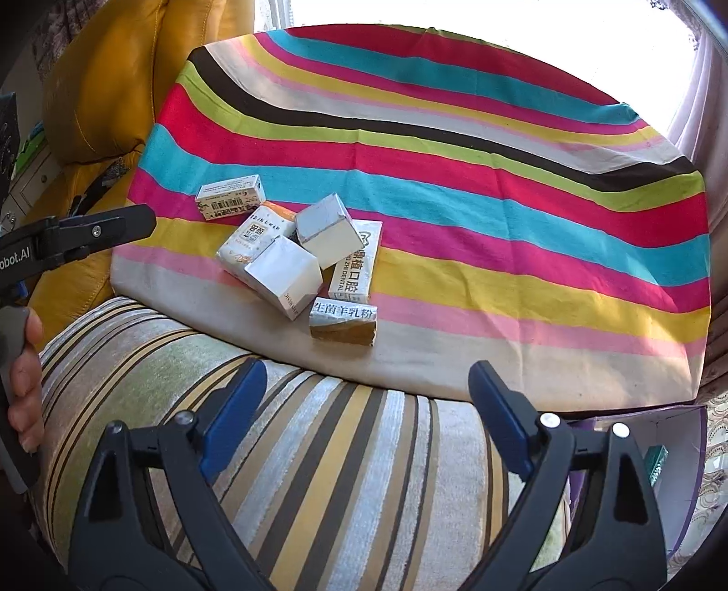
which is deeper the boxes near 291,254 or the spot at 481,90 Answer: Of the boxes near 291,254 and the spot at 481,90, the one farther from the camera is the spot at 481,90.
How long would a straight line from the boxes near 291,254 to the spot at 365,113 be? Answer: As the crow flies, the boxes near 291,254 to the spot at 365,113 is 332 millimetres.
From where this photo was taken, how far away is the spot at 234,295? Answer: The spot at 234,295 sits 222 millimetres from the camera.
